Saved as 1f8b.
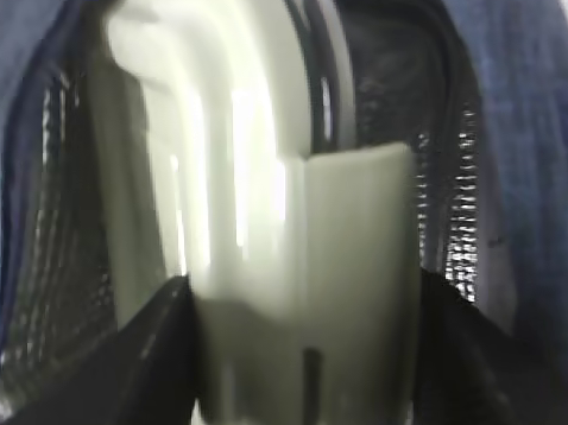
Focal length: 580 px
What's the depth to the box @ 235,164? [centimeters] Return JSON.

{"answer_cm": 8.4}

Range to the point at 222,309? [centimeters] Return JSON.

{"answer_cm": 9.1}

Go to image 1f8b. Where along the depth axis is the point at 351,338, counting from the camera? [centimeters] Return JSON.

{"answer_cm": 8.5}

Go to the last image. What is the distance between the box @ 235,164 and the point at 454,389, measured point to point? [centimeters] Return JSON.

{"answer_cm": 4.7}

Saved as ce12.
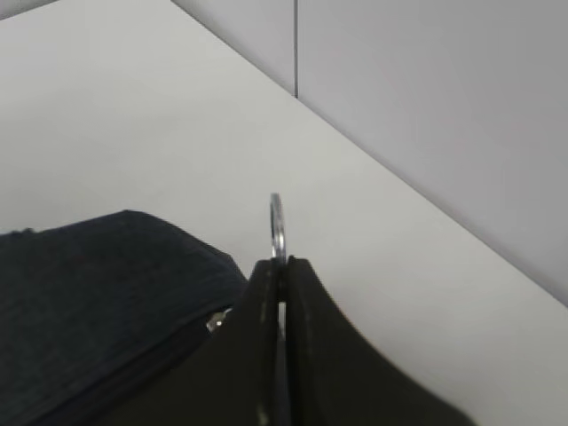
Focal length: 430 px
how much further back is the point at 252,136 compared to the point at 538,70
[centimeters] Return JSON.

{"answer_cm": 18.0}

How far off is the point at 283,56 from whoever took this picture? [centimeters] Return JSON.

{"answer_cm": 49.6}

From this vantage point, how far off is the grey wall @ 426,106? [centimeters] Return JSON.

{"answer_cm": 35.6}

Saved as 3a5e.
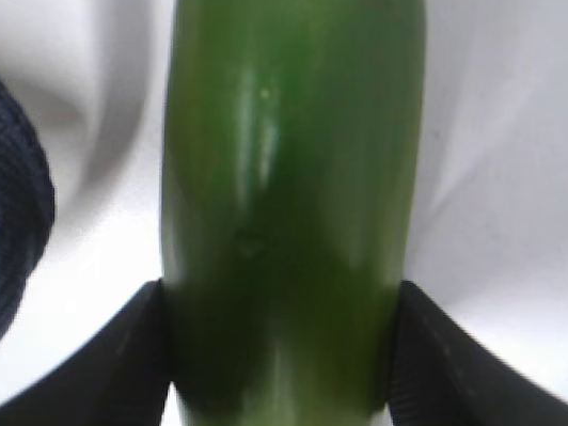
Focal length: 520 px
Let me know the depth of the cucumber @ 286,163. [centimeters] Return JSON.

{"answer_cm": 8.4}

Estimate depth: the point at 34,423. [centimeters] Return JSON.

{"answer_cm": 6.8}

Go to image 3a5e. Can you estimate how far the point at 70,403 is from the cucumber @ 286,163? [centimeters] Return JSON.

{"answer_cm": 4.7}

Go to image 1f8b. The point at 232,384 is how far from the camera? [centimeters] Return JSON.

{"answer_cm": 9.5}

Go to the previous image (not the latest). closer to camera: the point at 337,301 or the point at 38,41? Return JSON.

{"answer": "point at 337,301"}

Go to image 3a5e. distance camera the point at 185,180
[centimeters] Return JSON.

{"answer_cm": 9.3}

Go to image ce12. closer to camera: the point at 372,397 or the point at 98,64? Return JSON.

{"answer": "point at 372,397"}

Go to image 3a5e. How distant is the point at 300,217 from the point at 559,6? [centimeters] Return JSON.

{"answer_cm": 6.8}

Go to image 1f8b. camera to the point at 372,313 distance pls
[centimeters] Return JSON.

{"answer_cm": 8.5}

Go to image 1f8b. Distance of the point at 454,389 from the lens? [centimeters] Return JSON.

{"answer_cm": 8.8}

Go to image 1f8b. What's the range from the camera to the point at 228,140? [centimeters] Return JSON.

{"answer_cm": 8.5}

